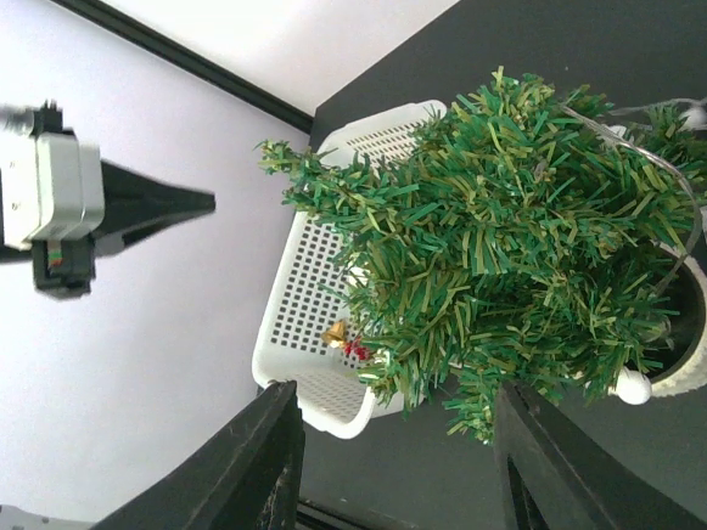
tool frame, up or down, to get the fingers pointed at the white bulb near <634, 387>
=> down
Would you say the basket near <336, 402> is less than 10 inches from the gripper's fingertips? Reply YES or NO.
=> NO
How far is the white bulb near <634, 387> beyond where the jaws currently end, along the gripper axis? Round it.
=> 4 inches
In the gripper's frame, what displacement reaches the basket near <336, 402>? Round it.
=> 2 inches left; 12 inches down; 12 inches forward
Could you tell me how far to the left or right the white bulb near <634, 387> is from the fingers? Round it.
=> 4 inches right
